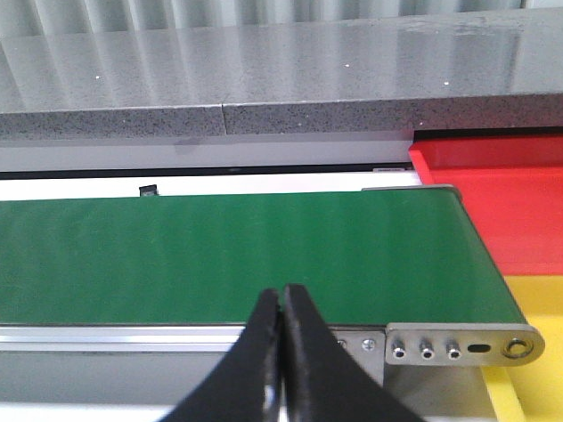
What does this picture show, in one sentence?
It shows a green panel with a silver edge below a speckled grey slab, with red and yellow areas on the right and a dark pointed shape at the bottom.

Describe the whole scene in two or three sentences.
A flat dark green panel with a metallic front edge fills the middle of the view, with a row of small round fittings at its right end. A speckled grey slab runs across the top, and red and yellow areas sit along the right side. A dark, blurry pointed shape, likely part of the gripper, rises from the bottom centre.

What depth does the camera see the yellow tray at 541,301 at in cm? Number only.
32.5

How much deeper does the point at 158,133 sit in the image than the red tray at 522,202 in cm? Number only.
7.9

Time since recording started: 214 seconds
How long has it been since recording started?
It has been 214 seconds since recording started.

